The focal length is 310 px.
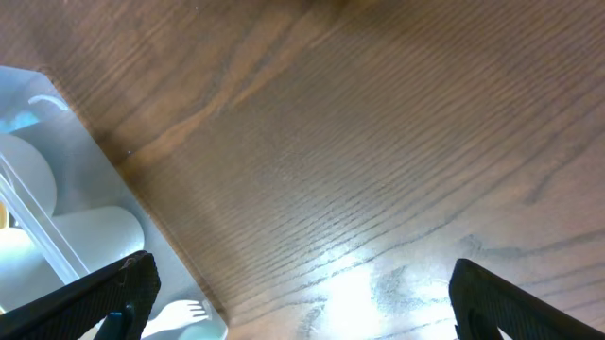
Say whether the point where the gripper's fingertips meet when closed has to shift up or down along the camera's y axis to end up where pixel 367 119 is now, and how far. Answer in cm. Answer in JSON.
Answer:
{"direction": "up", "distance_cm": 7.1}

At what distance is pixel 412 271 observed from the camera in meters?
0.244

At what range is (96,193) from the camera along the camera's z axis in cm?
28.6

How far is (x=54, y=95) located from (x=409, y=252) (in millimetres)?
336

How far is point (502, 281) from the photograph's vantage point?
0.076 meters

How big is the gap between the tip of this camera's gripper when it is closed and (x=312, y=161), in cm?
15.2

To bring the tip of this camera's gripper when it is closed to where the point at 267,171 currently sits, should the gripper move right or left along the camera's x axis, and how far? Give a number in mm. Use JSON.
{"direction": "left", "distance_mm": 26}

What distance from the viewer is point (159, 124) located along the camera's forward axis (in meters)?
0.260

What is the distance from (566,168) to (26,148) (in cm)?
44.7

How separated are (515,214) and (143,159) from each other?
302mm

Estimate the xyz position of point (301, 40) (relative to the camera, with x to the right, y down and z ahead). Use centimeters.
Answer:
(0.1, -9.4, 22.4)

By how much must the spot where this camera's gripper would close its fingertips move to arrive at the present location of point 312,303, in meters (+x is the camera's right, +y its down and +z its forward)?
(0.011, 0.083, 0.172)

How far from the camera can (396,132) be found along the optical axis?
224 millimetres

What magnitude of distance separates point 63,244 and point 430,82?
0.264 m

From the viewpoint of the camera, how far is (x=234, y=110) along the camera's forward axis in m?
0.245

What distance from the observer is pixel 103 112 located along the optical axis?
0.880ft

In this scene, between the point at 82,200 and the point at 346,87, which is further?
the point at 82,200

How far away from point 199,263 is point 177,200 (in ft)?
0.205

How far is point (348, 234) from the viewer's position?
24.8 centimetres

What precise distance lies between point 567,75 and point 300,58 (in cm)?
17.7

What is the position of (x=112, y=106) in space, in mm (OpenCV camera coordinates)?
(-164, -55, 265)

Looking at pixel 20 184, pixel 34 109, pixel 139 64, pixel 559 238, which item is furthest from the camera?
pixel 34 109

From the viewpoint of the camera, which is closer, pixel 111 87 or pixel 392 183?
pixel 392 183

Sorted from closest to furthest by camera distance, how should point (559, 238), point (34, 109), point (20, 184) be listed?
point (20, 184) → point (559, 238) → point (34, 109)

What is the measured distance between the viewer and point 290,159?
0.244 metres

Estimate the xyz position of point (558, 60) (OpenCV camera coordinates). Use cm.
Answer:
(16.7, -7.0, 19.6)

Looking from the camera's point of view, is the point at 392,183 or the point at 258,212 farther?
the point at 258,212
